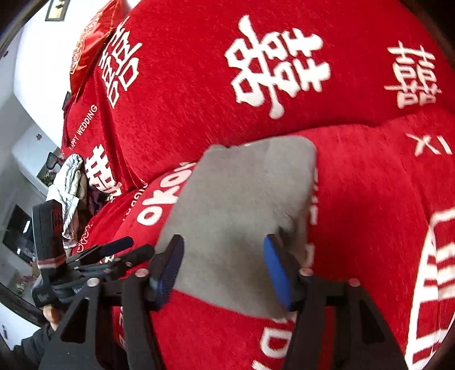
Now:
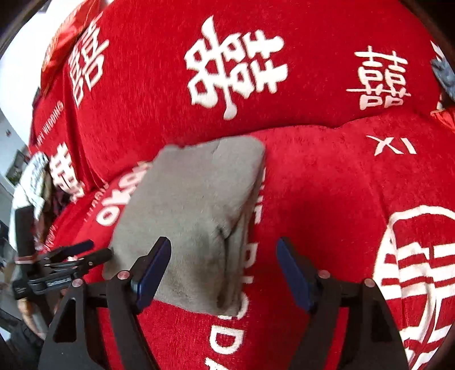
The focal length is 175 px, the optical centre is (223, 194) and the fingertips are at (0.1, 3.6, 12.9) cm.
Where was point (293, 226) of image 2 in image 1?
[346, 227]
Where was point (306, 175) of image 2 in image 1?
[354, 175]
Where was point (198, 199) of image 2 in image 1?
[254, 199]
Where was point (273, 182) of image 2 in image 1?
[325, 182]
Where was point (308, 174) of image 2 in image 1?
[356, 174]
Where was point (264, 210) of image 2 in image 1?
[319, 210]
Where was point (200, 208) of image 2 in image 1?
[257, 208]
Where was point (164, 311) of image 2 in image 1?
[213, 314]
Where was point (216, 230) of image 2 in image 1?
[277, 231]
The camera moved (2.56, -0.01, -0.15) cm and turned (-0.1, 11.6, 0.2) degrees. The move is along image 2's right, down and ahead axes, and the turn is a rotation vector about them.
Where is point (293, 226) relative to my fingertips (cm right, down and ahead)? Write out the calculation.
Same point in image 1: (346, 227)
Lens distortion: too large to triangulate
Estimated depth ≈ 18.2 cm
Right of the camera ≈ 7.9 cm
Down from the camera ≈ 3.6 cm
From the fingertips = (right, down, depth) − fingertips = (7.9, 3.6, 18.2) − (0.1, 3.6, 12.9) = (7.8, 0.0, 5.3) cm
Between the fingers? no
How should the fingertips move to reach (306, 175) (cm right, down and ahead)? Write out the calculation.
Same point in image 1: (354, 175)
Lens distortion: too large to triangulate
Estimated depth ≈ 22.7 cm
Right of the camera ≈ 11.7 cm
Down from the camera ≈ -2.7 cm
From the fingertips = (right, down, depth) − fingertips = (11.7, -2.7, 22.7) − (0.1, 3.6, 12.9) = (11.6, -6.3, 9.8) cm
Between the fingers? no
